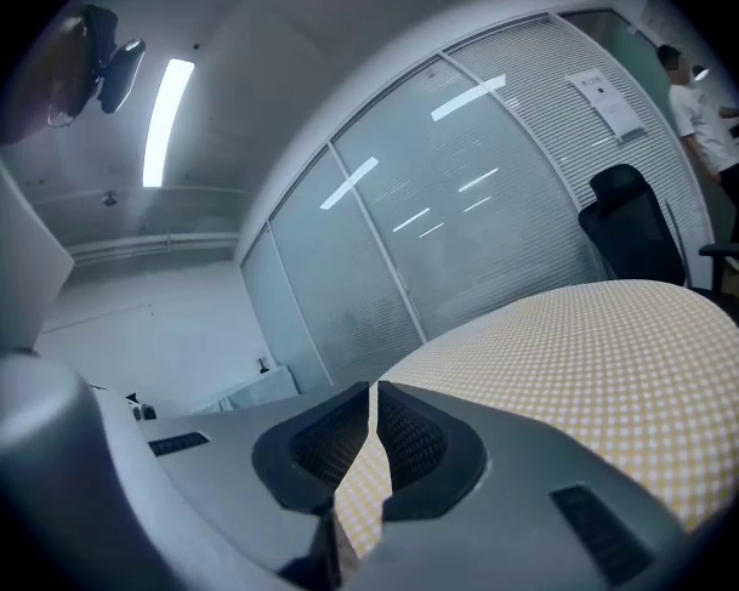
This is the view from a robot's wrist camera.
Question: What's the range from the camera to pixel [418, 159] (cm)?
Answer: about 92.7 cm

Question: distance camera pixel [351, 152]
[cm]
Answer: about 115.0 cm

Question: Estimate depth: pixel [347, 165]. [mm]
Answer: about 1188 mm

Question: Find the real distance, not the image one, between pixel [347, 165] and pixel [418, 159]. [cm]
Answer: about 54.3 cm

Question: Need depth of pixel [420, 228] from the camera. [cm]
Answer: about 101.8 cm

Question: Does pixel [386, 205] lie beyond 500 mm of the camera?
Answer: yep

